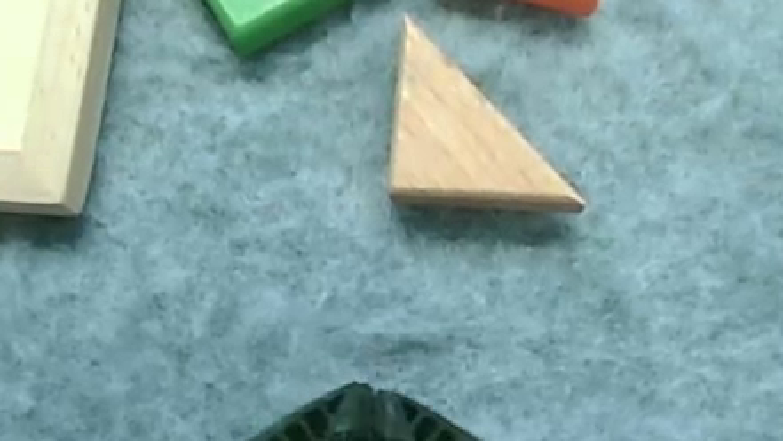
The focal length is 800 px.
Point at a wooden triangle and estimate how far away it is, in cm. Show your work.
Pixel: (458, 153)
Edges: (402, 202), (498, 110)
Size in pixels = √((498 − 402)² + (202 − 110)²) = 133 px
True size ≈ 2.4 cm
Depth = focal length × true size / size in pixels = 800 × 2.4 / 133 = 14.4 cm
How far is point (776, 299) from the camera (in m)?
0.147
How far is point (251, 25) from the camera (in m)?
0.150
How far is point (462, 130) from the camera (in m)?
0.145
